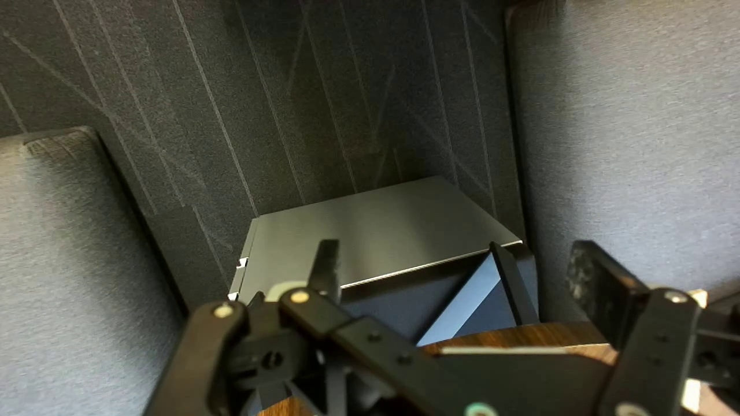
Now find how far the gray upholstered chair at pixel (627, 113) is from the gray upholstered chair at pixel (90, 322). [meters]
1.198 m

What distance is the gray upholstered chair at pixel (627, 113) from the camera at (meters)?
0.885 m

